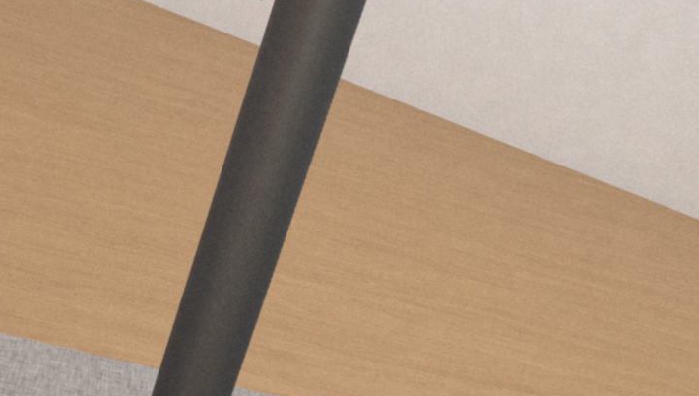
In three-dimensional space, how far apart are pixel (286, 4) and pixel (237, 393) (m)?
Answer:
They're about 0.494 m apart.
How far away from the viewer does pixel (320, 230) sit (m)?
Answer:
2.621 m, roughly.
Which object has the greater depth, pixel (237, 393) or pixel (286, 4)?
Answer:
Pixel (237, 393) is more distant.
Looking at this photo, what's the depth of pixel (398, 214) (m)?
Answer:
It's 2.850 m away.
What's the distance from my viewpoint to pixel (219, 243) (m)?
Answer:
Looks like 0.494 m.
